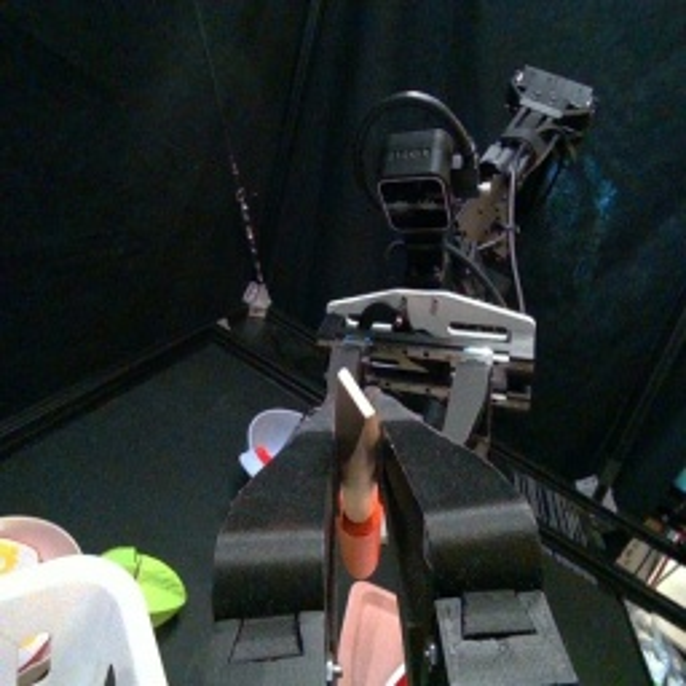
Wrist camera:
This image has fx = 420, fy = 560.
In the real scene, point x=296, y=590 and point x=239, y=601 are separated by 9 millimetres, point to point.
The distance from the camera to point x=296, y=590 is 69 millimetres.
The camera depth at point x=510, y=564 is 71 millimetres.
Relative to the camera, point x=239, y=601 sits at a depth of 69 millimetres.
